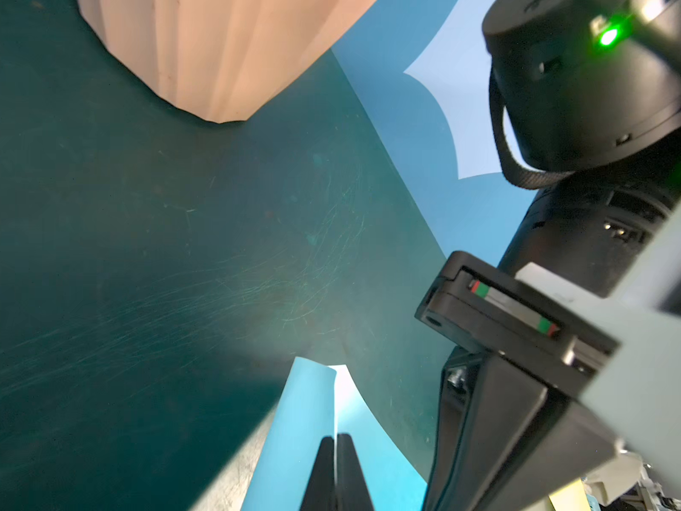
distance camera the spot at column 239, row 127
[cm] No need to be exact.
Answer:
27
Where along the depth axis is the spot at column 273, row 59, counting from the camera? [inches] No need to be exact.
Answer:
8
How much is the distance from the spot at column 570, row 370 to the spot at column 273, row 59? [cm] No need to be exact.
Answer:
23
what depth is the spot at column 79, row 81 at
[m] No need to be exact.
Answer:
0.19
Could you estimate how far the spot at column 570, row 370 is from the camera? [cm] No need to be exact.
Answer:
10
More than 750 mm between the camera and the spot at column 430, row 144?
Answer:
No
